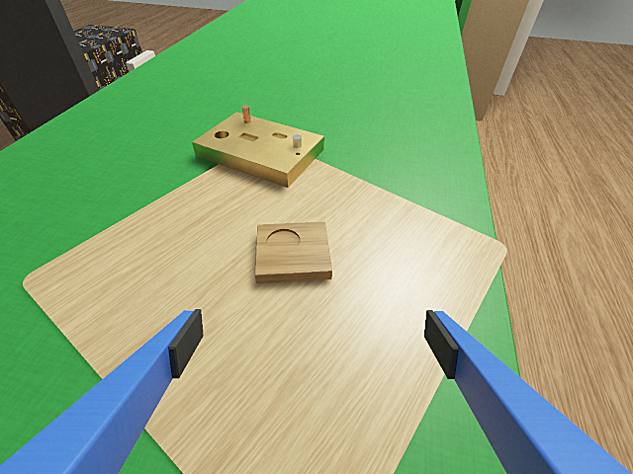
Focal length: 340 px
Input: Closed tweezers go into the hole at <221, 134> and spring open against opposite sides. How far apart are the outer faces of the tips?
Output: around 18 mm
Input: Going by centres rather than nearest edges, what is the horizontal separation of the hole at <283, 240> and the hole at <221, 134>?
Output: around 192 mm
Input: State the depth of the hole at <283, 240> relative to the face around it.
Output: around 3 mm
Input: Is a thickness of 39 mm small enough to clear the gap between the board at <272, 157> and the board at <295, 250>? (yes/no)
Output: yes
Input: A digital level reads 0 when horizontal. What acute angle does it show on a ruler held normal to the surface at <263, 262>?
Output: around 90°
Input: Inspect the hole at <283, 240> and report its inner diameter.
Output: around 31 mm
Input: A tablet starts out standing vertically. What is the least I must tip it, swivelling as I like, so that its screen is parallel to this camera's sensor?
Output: around 46°
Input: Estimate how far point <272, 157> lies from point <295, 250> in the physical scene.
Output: around 138 mm
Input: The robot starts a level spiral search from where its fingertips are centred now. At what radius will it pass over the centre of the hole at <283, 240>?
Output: around 149 mm
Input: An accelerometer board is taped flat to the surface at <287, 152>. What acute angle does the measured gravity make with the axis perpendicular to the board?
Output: around 0°
